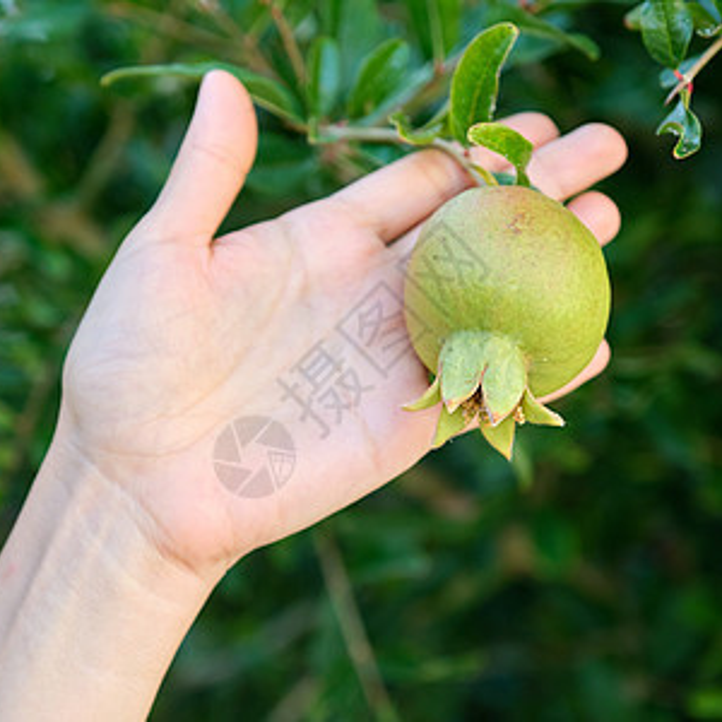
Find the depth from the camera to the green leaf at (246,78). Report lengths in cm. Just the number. 49.6
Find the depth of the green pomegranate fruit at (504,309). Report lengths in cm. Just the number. 44.0
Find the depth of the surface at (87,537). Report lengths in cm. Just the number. 51.7
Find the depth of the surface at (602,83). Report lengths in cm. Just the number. 61.2
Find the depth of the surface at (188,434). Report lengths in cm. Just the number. 51.3
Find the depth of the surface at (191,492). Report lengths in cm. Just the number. 50.8
